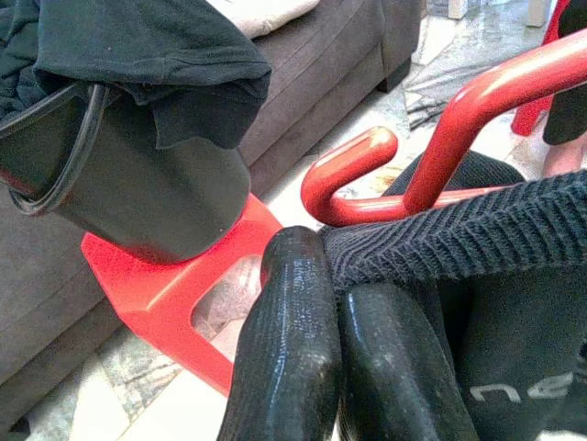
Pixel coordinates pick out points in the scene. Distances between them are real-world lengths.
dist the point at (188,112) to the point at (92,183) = 121 mm.
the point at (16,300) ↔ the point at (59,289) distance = 69 mm.
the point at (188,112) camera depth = 343 mm.
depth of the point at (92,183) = 361 mm.
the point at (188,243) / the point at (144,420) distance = 584 mm.
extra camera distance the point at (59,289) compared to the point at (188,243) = 218 mm.
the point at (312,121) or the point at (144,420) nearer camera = The point at (144,420).
